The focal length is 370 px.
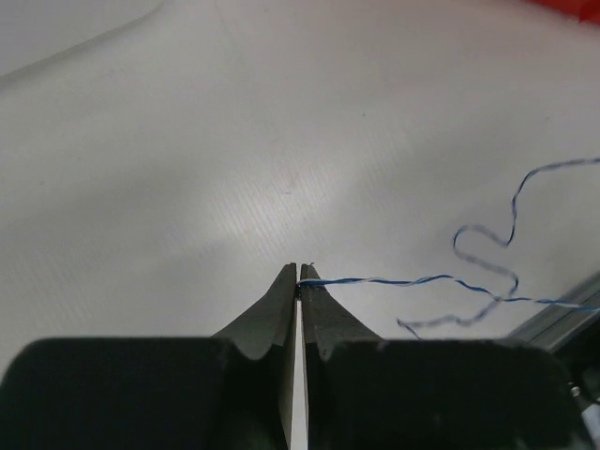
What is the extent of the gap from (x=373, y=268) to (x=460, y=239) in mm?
97

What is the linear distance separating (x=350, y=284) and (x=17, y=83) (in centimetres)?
29.1

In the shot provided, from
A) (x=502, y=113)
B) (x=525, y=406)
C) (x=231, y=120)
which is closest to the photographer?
(x=525, y=406)

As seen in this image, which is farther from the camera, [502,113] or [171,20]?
[502,113]

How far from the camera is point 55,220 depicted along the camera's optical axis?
0.261m

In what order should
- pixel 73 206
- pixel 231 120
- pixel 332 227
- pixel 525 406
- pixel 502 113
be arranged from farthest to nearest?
pixel 502 113, pixel 332 227, pixel 231 120, pixel 73 206, pixel 525 406

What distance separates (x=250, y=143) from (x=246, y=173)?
0.081ft

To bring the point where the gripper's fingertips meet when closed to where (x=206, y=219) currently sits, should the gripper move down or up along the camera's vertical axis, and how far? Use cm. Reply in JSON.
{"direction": "up", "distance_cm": 2.9}

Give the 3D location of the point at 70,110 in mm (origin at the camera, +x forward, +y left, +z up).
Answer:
(262, 157, 91)

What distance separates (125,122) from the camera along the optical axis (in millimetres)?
271

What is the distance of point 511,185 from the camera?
0.359 meters

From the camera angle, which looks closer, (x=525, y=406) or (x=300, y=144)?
(x=525, y=406)

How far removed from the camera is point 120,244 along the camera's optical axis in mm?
272

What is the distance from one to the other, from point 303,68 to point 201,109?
9.3 cm

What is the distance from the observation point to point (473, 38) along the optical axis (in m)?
0.344

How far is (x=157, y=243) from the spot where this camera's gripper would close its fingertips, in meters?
0.164

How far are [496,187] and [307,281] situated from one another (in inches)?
12.30

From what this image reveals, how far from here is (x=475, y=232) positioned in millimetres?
351

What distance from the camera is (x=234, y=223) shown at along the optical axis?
11.53 inches

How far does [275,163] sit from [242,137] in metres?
0.033

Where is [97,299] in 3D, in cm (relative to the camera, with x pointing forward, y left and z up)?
(26.9, 14.2, -4.7)

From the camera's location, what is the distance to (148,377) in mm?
31

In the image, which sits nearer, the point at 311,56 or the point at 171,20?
the point at 171,20

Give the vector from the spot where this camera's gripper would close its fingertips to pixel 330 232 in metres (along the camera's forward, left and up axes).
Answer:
(0.164, -0.036, 0.020)

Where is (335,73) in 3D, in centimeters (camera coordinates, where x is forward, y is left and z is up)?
(31.0, -3.9, 13.9)

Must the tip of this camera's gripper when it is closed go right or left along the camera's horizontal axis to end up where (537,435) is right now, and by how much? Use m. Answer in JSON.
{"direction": "right", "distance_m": 0.021}

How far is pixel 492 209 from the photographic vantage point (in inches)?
13.98
